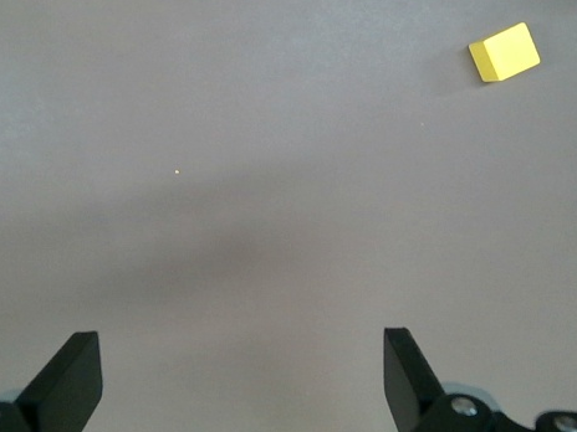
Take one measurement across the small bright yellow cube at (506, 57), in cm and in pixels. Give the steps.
Real span ≈ 5.0 cm
Edge pixels: (496, 34), (514, 75)
Span in the image = √((514 - 496)² + (75 - 34)²) = 45 px
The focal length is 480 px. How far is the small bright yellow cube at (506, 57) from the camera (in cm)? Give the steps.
Depth = focal length · real span / span in the image = 480 · 5.0 / 45 = 53.3 cm
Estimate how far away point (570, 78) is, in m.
0.578
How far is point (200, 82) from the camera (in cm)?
59.6
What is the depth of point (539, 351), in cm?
63.0
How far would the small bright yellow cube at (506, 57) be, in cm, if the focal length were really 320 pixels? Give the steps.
Depth = focal length · real span / span in the image = 320 · 5.0 / 45 = 35.6 cm
